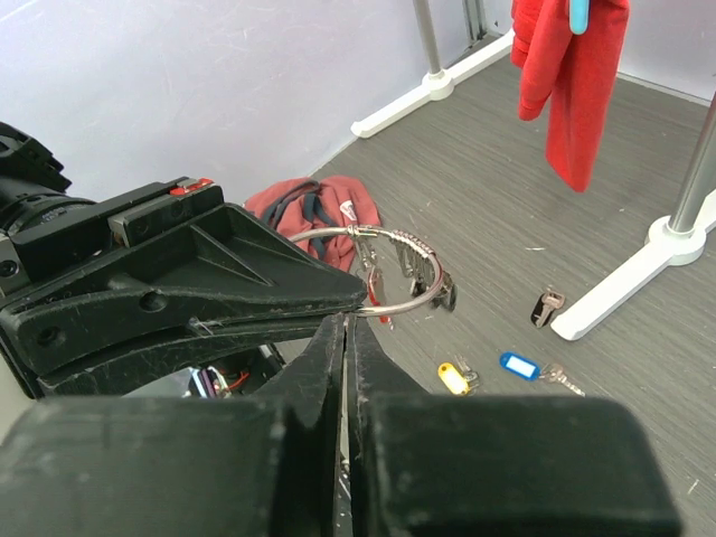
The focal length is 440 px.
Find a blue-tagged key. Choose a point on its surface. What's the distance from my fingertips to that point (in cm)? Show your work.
Where the fingertips would meet: at (345, 326), depth ≈ 14.9 cm
Blue-tagged key: at (512, 363), depth ≈ 52.7 cm
Forward = object depth - fingertip depth = 52.7 - 14.9 = 37.8 cm
Right of the fingertips ≈ 19.6 cm
Down from the fingertips ≈ 9.0 cm
Total distance = sqrt(forward^2 + right^2 + down^2) = sqrt(37.8^2 + 19.6^2 + 9.0^2) = 43.5 cm
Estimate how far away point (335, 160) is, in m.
0.849
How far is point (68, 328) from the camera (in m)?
0.142
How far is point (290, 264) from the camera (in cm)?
18.8
